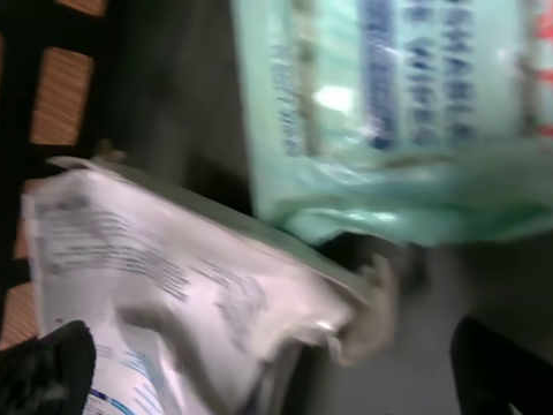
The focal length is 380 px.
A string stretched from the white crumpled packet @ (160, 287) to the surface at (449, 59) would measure 0.080 meters.
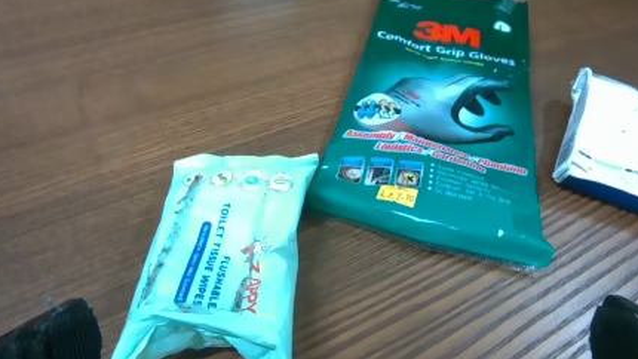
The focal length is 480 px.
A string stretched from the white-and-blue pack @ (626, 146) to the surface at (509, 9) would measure 0.190 meters.
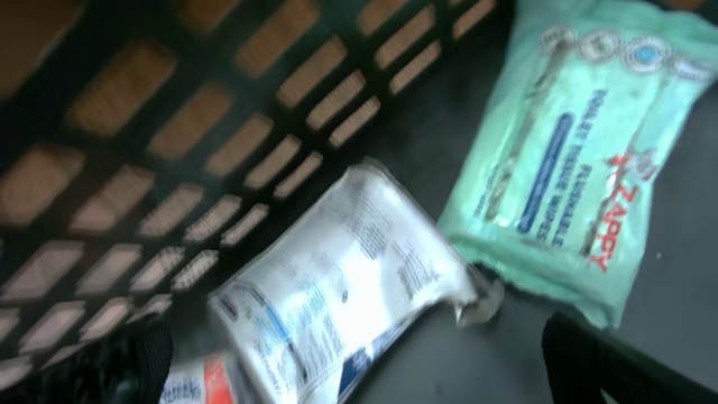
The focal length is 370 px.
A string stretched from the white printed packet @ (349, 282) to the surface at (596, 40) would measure 0.135 meters.
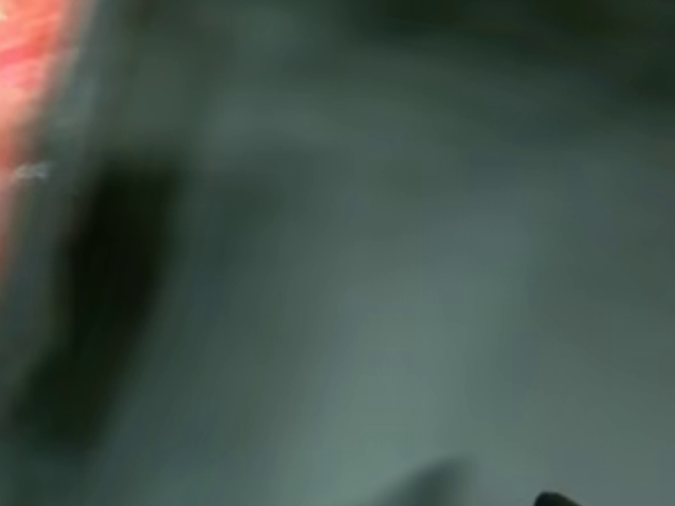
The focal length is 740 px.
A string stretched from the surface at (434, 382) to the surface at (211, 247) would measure 0.041 meters.
